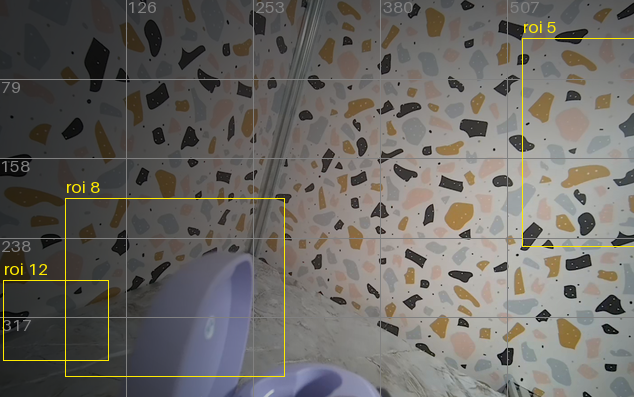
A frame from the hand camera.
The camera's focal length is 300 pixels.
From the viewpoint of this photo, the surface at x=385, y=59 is 78 cm away.
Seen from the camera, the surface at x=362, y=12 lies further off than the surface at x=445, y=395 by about 24 cm.
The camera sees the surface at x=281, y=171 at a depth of 88 cm.
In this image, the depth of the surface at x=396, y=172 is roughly 78 cm.
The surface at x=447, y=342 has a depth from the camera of 73 cm.
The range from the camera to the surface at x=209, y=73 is 59 cm.
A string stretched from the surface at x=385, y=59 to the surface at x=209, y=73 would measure 42 cm.
